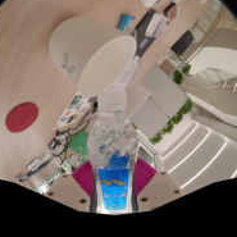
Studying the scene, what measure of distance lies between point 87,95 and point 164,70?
3.015 m

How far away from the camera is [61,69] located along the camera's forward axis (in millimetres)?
108

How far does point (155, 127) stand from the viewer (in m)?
2.810

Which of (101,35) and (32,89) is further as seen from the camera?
(32,89)

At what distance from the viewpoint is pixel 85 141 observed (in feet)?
2.148

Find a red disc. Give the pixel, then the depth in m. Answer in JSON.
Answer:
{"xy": [21, 117], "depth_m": 0.162}

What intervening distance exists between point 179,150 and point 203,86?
4.830m

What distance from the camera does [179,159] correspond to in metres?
6.650

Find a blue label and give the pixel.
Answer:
(115, 179)

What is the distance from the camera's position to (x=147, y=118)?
9.259 feet

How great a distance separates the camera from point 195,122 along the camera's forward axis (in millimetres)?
6615

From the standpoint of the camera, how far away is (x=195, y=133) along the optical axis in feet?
22.486

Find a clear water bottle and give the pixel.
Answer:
[114, 144]

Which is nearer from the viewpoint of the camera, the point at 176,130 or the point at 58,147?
the point at 58,147

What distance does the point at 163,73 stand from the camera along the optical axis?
2.534 m

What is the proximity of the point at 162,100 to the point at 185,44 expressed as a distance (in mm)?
1788

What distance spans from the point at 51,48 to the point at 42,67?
0.169 feet

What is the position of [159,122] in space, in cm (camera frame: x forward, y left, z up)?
(276.7, -106.1, -10.6)

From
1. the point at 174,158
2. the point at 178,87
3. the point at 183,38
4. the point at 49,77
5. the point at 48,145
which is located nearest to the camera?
the point at 49,77

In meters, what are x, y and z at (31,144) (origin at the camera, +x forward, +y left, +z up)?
(0.271, 0.279, -0.087)
